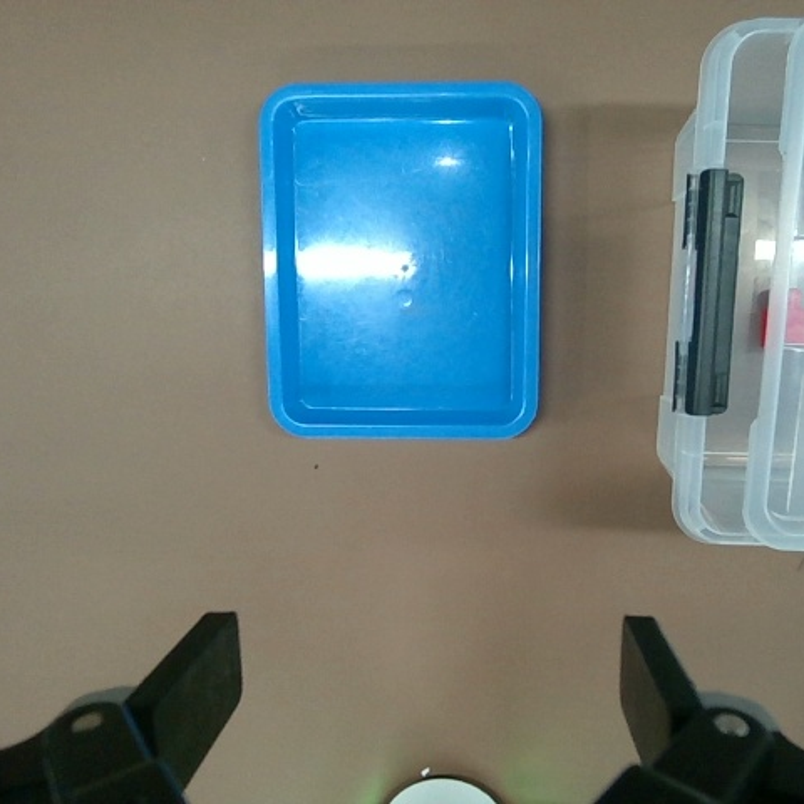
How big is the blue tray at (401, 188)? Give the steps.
Actual size ≈ 32.9 cm
Edge pixels: (400, 84), (400, 436)
Apparent size = 436 − 84 = 352 px
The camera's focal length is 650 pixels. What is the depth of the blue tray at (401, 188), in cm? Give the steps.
Depth = focal length × actual size ÷ apparent size = 650 × 32.9 ÷ 352 = 60.8 cm
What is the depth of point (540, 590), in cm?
69.0
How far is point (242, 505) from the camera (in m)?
0.684
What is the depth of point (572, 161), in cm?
62.8
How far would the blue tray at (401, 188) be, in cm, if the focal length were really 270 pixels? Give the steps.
Depth = focal length × actual size ÷ apparent size = 270 × 32.9 ÷ 352 = 25.2 cm
